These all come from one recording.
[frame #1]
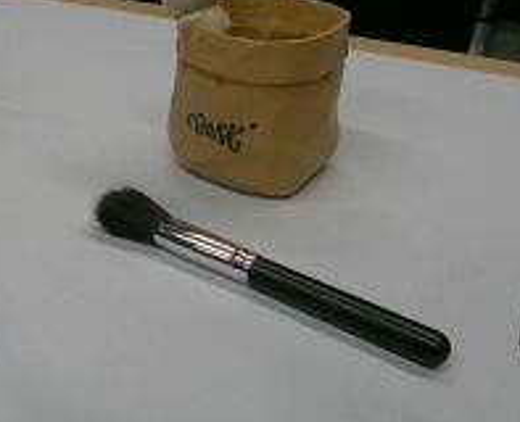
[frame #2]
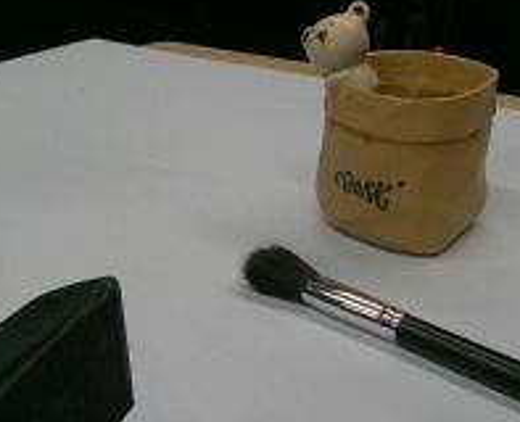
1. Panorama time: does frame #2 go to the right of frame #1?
No
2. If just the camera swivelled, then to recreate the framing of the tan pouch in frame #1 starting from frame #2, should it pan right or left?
Right
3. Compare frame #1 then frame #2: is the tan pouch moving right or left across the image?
Right
